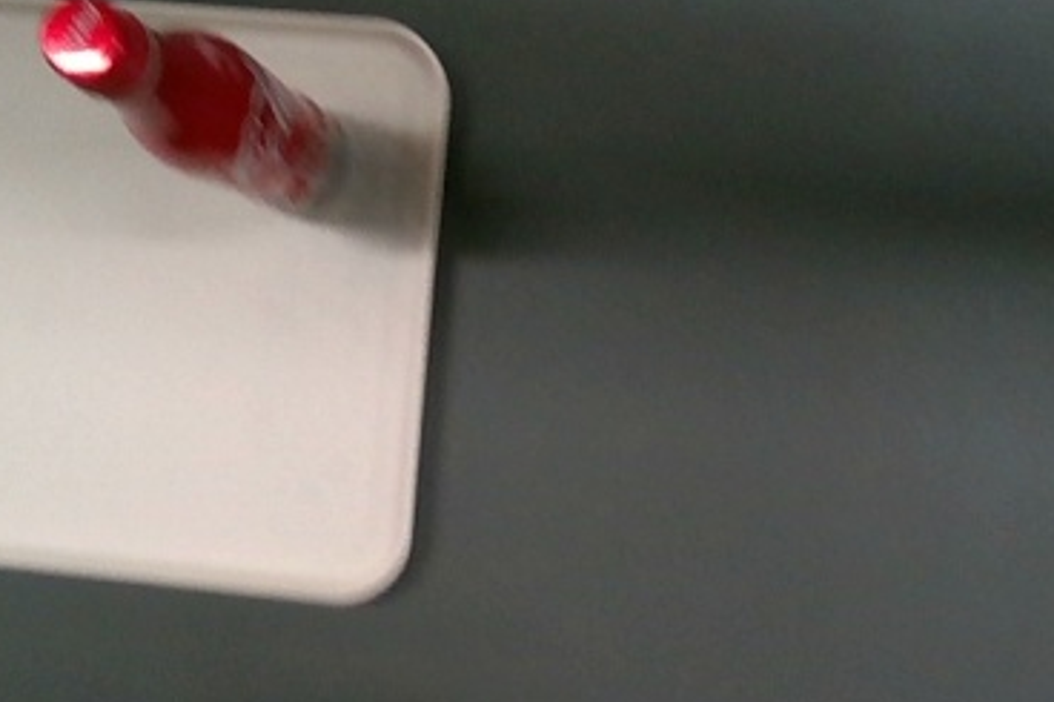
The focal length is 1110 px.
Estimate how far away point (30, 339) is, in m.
0.523
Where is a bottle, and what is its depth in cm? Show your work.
Pixel: (199, 101)
Edges: (158, 157), (217, 39)
Apparent size = √((217 − 158)² + (157 − 39)²) = 132 px
Physical size ≈ 4.7 cm
Distance = focal length × physical size / apparent size = 1110 × 4.7 / 132 = 39.5 cm
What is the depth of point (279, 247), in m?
0.518
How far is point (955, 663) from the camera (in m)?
0.518
